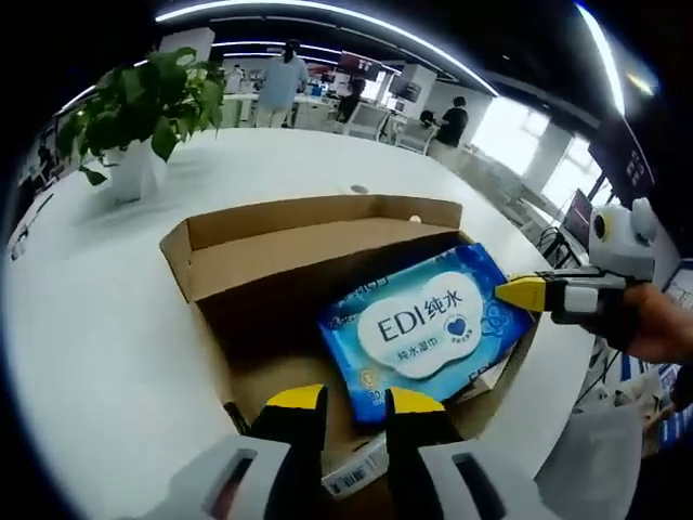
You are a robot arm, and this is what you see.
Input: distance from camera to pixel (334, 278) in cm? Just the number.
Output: 18.0
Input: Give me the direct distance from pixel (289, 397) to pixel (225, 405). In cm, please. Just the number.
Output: 3.2
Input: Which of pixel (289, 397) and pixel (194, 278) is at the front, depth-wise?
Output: pixel (289, 397)
